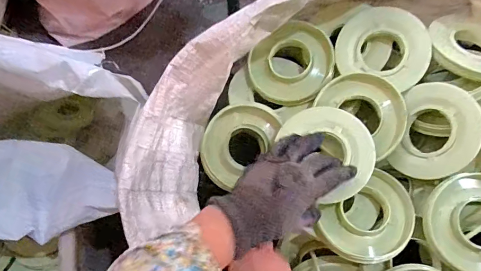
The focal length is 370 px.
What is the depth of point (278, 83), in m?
0.546
